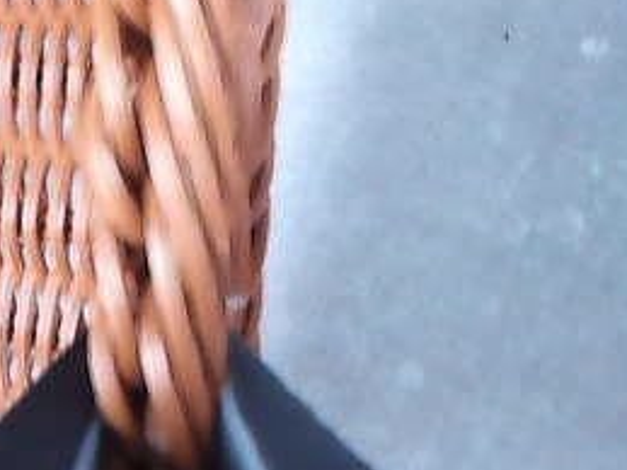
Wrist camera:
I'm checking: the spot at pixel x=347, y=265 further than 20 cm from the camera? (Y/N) Y
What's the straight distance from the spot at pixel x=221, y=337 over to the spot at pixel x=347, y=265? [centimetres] About 39.7 cm apart.
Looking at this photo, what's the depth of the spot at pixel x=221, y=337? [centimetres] 10.9 cm from the camera.
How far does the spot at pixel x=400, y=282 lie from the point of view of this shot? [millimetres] About 501 mm from the camera.
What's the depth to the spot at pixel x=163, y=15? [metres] It's about 0.104 m away.
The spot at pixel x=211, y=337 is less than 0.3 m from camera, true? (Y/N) Y
